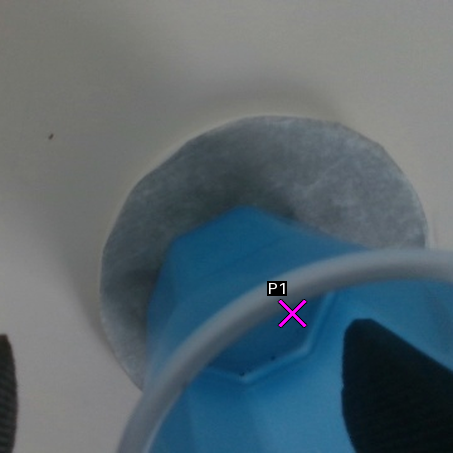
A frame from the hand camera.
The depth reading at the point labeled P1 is fifteen centimetres.
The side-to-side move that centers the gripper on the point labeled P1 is three centimetres right.
